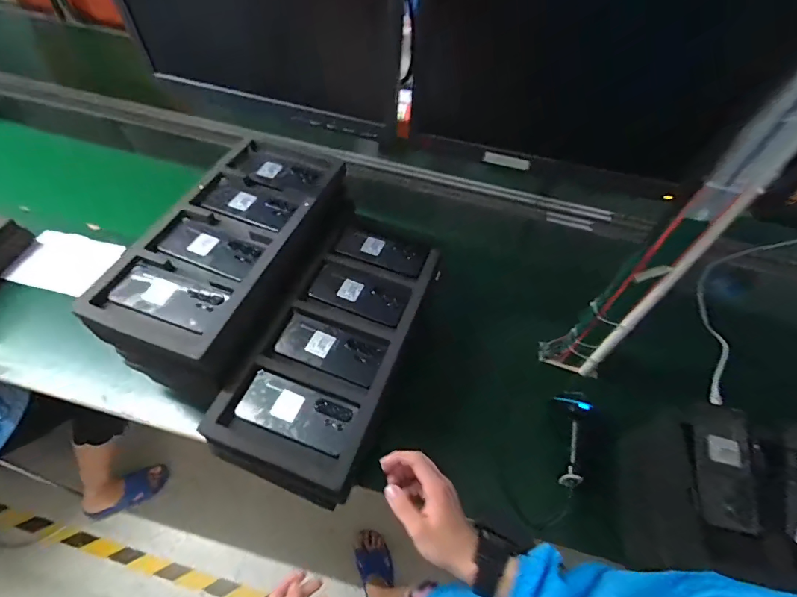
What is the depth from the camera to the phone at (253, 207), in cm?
76.7
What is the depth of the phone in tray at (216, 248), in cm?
70.3
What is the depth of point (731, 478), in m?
0.55
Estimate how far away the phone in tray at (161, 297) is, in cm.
63.7
